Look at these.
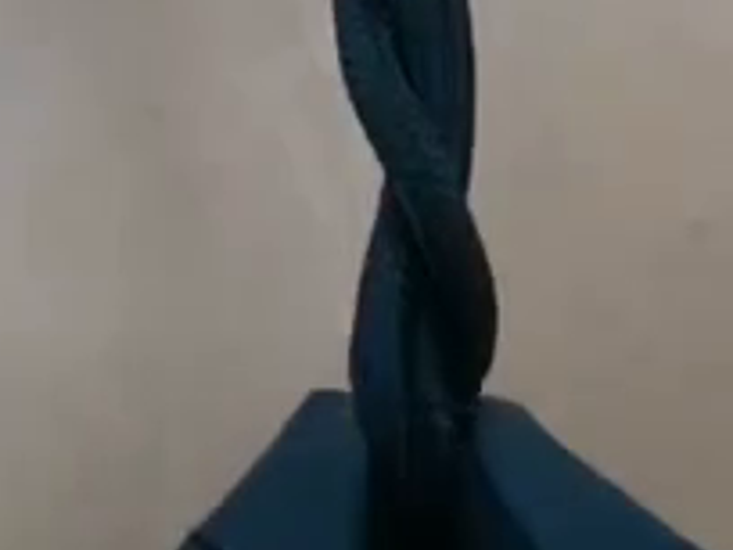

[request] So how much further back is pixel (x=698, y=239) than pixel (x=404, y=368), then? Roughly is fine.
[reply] Roughly 4 centimetres.
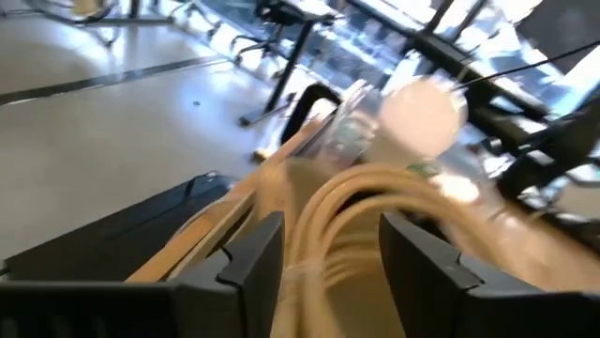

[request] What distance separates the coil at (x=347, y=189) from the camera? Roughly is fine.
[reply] Estimated at 17 centimetres.
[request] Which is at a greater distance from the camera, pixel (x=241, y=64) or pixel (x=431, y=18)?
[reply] Looks like pixel (x=241, y=64).
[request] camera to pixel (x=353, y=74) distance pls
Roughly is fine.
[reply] 310 centimetres from the camera.
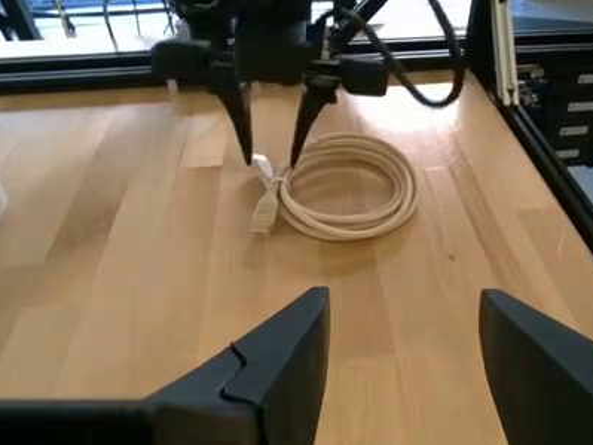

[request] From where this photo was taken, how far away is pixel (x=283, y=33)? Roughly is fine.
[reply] Maybe 34 centimetres.
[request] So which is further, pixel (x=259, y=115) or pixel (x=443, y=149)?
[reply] The farther one is pixel (x=259, y=115).
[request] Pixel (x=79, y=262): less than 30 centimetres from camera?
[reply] Nope.
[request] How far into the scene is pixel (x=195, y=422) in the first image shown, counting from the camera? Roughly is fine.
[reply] 15 centimetres or so.
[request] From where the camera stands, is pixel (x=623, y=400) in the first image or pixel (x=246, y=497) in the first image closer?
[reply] Pixel (x=246, y=497) in the first image, I think.
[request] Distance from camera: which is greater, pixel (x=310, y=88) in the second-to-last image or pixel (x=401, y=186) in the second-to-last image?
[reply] I'd go with pixel (x=310, y=88) in the second-to-last image.
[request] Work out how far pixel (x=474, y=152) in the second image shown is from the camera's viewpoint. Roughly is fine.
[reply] Approximately 70 centimetres.
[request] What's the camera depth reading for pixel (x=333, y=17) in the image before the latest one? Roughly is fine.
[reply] Looks like 200 centimetres.
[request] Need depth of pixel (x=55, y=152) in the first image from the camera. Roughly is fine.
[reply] Roughly 16 centimetres.
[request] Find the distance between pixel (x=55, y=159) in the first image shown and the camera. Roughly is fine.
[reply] The camera is 16 centimetres from pixel (x=55, y=159) in the first image shown.
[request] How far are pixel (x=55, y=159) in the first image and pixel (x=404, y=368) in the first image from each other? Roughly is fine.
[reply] approx 8 centimetres
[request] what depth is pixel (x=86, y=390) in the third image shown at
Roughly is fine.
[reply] Somewhere near 34 centimetres.
